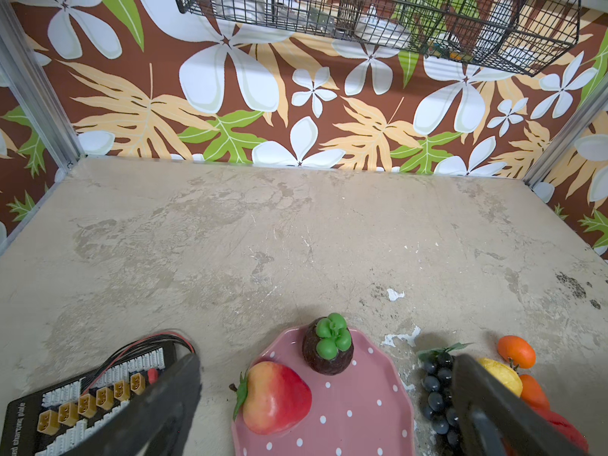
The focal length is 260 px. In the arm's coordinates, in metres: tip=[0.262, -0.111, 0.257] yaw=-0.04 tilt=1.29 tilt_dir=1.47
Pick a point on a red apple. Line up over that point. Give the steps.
Red apple: pixel (275, 396)
Going straight down, the gripper lands: below the image
Offset right in the image: about -0.015 m
Offset up in the image: about 0.039 m
Image right, in the arm's axes = (cos(yaw), sin(yaw)) = (cos(-0.04), sin(-0.04)) = (0.999, -0.040)
Image up, in the arm's axes = (-sin(yaw), cos(yaw)) = (0.040, 0.999)
Move = offset right * image right + offset up * image up = -0.015 * (0.999, -0.040) + 0.039 * (0.040, 0.999) = (-0.013, 0.040) m
Target = tip + move = (0.262, -0.111) + (-0.013, 0.040) = (0.249, -0.071) m
Length of the move = sqrt((-0.013)^2 + 0.040^2) = 0.042 m
Lined up before the move (within 0.02 m)? 0.042 >= 0.02, so no
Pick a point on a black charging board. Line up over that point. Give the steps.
Black charging board: pixel (81, 407)
Going straight down, the gripper lands: below the image
Offset right in the image: about -0.197 m
Offset up in the image: about 0.034 m
Image right, in the arm's axes = (cos(yaw), sin(yaw)) = (cos(-0.04), sin(-0.04)) = (0.999, -0.040)
Image up, in the arm's axes = (-sin(yaw), cos(yaw)) = (0.040, 0.999)
Move = offset right * image right + offset up * image up = -0.197 * (0.999, -0.040) + 0.034 * (0.040, 0.999) = (-0.195, 0.042) m
Target = tip + move = (0.262, -0.111) + (-0.195, 0.042) = (0.067, -0.069) m
Length of the move = sqrt((-0.195)^2 + 0.042^2) = 0.199 m
Lined up before the move (within 0.02 m)? 0.199 >= 0.02, so no
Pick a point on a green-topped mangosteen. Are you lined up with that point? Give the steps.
Green-topped mangosteen: pixel (328, 347)
Going straight down, the gripper lands: below the image
Offset right in the image: about 0.037 m
Offset up in the image: about 0.084 m
Image right, in the arm's axes = (cos(yaw), sin(yaw)) = (cos(-0.04), sin(-0.04)) = (0.999, -0.040)
Image up, in the arm's axes = (-sin(yaw), cos(yaw)) = (0.040, 0.999)
Move = offset right * image right + offset up * image up = 0.037 * (0.999, -0.040) + 0.084 * (0.040, 0.999) = (0.040, 0.082) m
Target = tip + move = (0.262, -0.111) + (0.040, 0.082) = (0.302, -0.029) m
Length of the move = sqrt(0.040^2 + 0.082^2) = 0.091 m
Lined up (within 0.02 m)? 0.091 >= 0.02, so no
